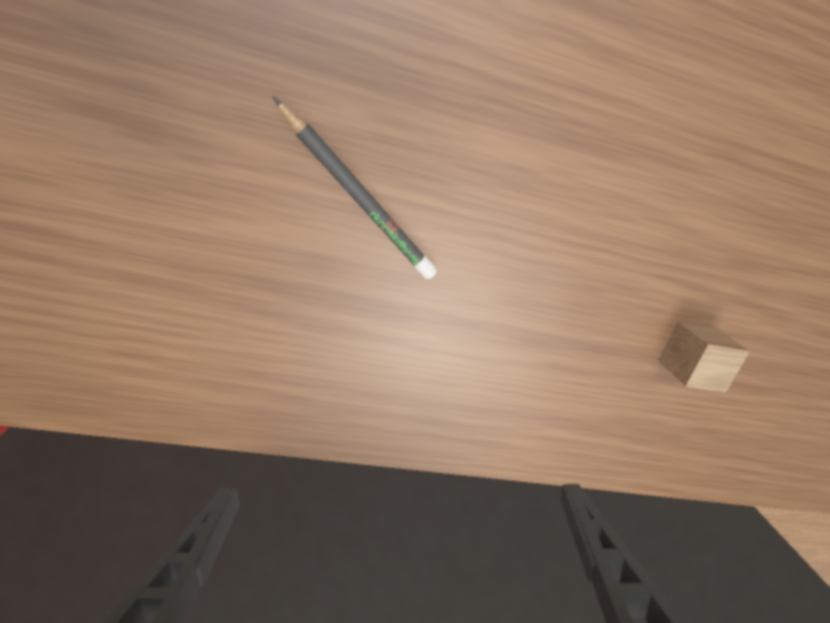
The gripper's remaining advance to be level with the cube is 12.6 centimeters.
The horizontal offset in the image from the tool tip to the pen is 2.3 centimeters to the left.
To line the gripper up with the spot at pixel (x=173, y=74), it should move 9.8 centimeters to the left and 12.6 centimeters up.
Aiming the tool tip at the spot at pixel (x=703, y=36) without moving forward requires 13.8 centimeters to the right and 14.3 centimeters up.
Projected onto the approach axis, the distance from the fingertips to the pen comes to 11.4 centimeters.
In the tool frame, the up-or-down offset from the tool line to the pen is 7.6 centimeters up.
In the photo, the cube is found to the right of the gripper.
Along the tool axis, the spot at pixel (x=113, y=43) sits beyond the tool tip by 10.4 centimeters.
